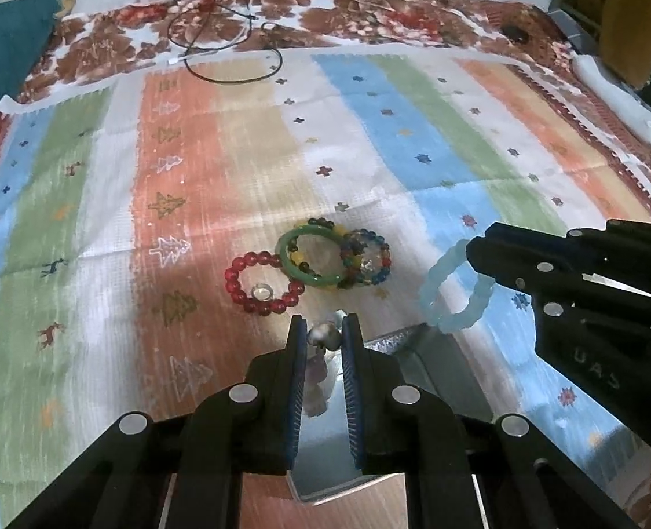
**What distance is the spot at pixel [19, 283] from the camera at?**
Approx. 28.6 cm

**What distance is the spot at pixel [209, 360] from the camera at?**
Approx. 27.8 cm

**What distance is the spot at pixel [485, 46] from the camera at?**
Approx. 76.9 cm

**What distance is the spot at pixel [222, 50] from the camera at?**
Approx. 59.0 cm

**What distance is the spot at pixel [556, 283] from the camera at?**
Approx. 11.1 cm

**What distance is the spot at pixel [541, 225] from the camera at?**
Approx. 41.4 cm

